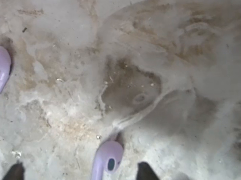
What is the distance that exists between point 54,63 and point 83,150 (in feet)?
0.177

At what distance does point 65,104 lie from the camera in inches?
6.16

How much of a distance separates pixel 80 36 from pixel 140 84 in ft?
0.146

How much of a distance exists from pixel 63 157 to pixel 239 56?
11.6cm

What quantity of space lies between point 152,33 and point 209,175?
7.8 centimetres

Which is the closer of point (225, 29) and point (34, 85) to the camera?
point (225, 29)

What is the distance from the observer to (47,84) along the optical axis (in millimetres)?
155

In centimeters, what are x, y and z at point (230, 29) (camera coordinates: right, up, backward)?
(5.6, 3.1, -13.5)

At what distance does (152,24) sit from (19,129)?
0.354ft

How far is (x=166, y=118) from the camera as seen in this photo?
15.0cm

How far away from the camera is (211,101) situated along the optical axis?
0.475 ft

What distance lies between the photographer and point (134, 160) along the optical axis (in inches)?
6.22

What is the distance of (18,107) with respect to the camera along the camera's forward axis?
0.161 m

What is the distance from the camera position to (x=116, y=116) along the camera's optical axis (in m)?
0.154

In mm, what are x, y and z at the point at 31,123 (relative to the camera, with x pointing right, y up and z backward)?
(-60, -20, -162)

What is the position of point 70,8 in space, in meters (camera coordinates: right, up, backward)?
(-0.031, 0.047, -0.143)

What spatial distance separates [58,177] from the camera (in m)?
0.168

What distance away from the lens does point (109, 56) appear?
146mm
